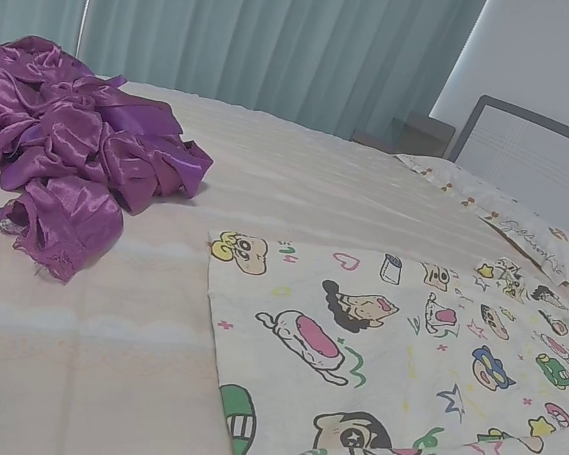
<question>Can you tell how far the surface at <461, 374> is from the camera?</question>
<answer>192mm.</answer>
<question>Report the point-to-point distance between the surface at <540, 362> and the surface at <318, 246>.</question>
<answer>254mm.</answer>
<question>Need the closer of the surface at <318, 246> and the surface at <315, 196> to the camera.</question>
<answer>The surface at <318, 246>.</answer>
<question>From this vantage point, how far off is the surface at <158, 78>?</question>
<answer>1277mm.</answer>
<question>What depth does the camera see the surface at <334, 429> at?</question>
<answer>114mm.</answer>
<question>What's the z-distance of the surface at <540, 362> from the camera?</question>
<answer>263mm.</answer>
